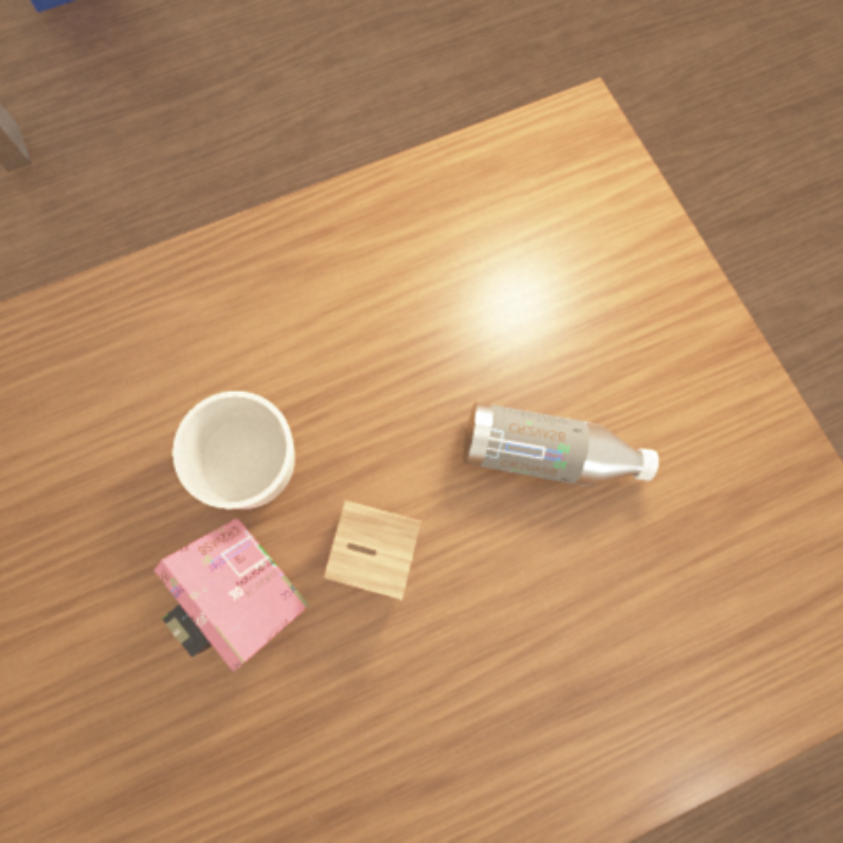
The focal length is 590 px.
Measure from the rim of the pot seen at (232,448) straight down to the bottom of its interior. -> ~64 millimeters
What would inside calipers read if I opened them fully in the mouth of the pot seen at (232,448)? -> ~103 millimeters
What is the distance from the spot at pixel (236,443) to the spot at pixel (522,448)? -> ~296 millimeters
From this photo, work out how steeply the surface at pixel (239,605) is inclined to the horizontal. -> ~50 degrees
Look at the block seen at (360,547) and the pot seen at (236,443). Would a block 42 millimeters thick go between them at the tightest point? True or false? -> True
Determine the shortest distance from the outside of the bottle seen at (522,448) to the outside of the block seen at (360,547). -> ~77 millimeters
